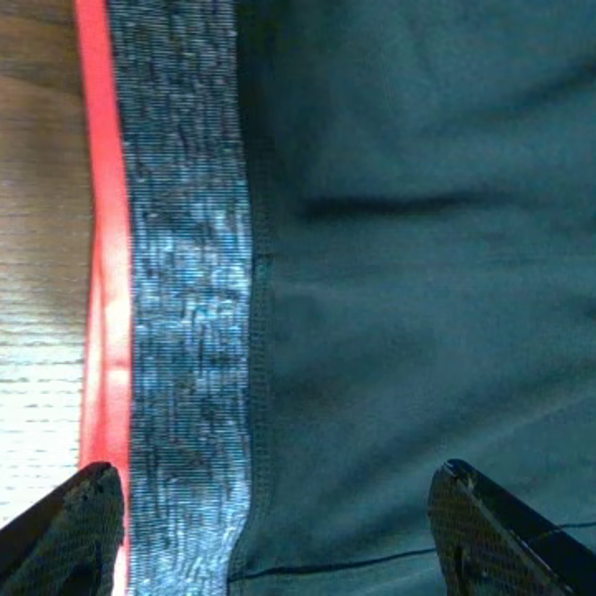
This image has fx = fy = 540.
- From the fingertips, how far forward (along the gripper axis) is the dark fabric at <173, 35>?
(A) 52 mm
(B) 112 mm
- B
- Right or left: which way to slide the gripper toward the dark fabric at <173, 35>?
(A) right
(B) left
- B
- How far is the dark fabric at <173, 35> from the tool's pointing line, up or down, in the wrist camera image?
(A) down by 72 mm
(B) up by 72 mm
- B
